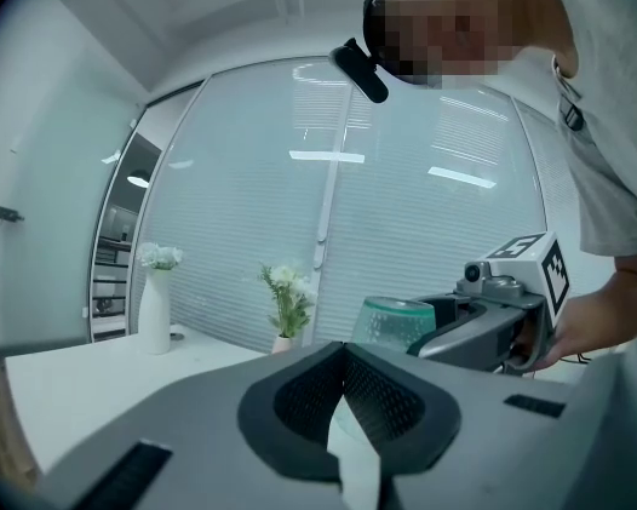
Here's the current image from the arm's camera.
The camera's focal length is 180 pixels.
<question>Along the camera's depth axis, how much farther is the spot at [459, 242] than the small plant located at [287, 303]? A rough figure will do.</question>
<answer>109 millimetres.</answer>
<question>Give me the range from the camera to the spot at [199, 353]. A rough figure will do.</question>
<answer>468 millimetres.</answer>
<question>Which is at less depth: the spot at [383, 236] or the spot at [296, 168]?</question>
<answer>The spot at [383, 236].</answer>
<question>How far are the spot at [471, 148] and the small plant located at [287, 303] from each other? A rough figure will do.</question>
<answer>1038 millimetres.</answer>
